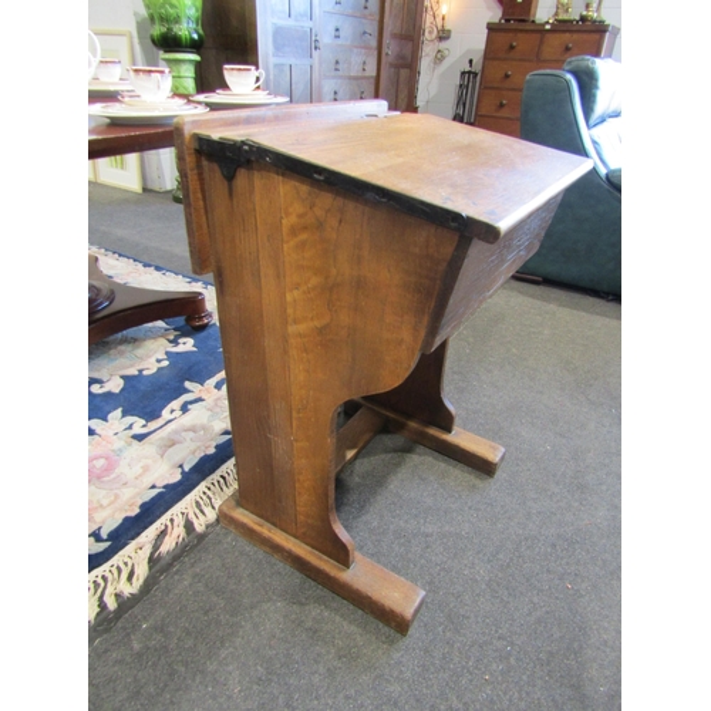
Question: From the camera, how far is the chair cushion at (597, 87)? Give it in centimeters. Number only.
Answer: 231

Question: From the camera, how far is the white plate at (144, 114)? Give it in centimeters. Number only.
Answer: 121

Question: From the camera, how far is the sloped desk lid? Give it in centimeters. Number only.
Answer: 93

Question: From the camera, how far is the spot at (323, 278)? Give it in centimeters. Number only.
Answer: 97

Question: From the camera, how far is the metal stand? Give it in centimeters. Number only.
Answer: 456

